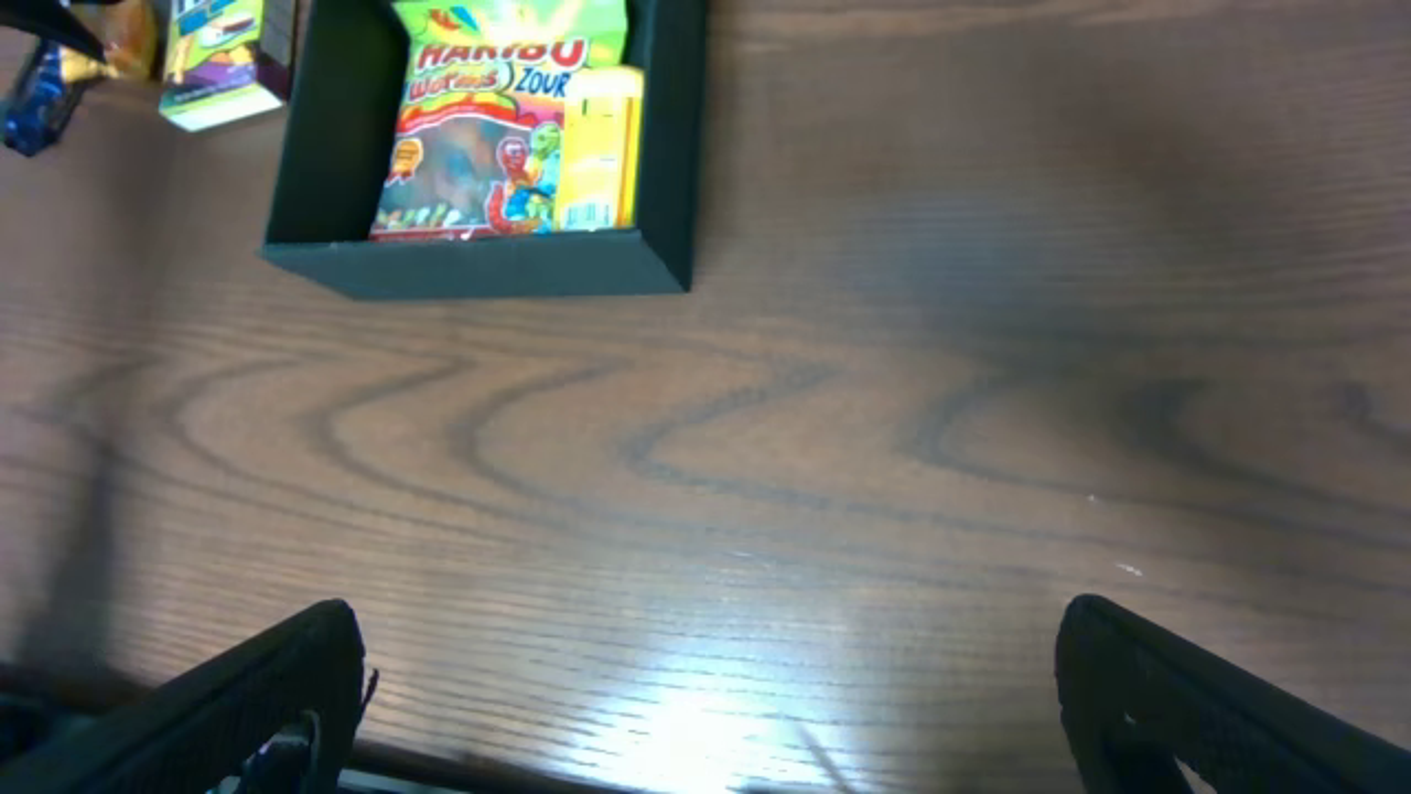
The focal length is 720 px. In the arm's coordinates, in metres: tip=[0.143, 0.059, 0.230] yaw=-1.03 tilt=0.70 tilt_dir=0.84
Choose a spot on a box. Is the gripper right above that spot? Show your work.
Box: at (620, 261)
Spot straight below the gripper: (830, 592)
Gap right in the picture ≈ -0.086 m
Gap up in the picture ≈ 0.148 m
Picture right, in the arm's axes = (cos(yaw), sin(yaw)) = (cos(-1.03), sin(-1.03)) = (0.515, -0.857)
Picture up, in the arm's axes = (-sin(yaw), cos(yaw)) = (0.857, 0.515)
Move = gap right × picture right + gap up × picture up = -0.086 × (0.515, -0.857) + 0.148 × (0.857, 0.515) = (0.083, 0.150) m
Target = tip + move = (0.143, 0.059) + (0.083, 0.150) = (0.226, 0.209) m
Length of the move = √(0.083² + 0.150²) = 0.171 m
Lined up (within 0.02 m)? 0.171 ≥ 0.02, so no
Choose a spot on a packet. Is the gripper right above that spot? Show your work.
Packet: at (501, 51)
Spot straight below the gripper: (830, 592)
Gap right in the picture ≈ -0.171 m
Gap up in the picture ≈ 0.293 m
Picture right, in the arm's axes = (cos(yaw), sin(yaw)) = (cos(-1.03), sin(-1.03)) = (0.515, -0.857)
Picture up, in the arm's axes = (-sin(yaw), cos(yaw)) = (0.857, 0.515)
Move = gap right × picture right + gap up × picture up = -0.171 × (0.515, -0.857) + 0.293 × (0.857, 0.515) = (0.163, 0.297) m
Target = tip + move = (0.143, 0.059) + (0.163, 0.297) = (0.306, 0.356) m
Length of the move = √(0.163² + 0.297²) = 0.339 m
Lined up (within 0.02 m)? 0.339 ≥ 0.02, so no
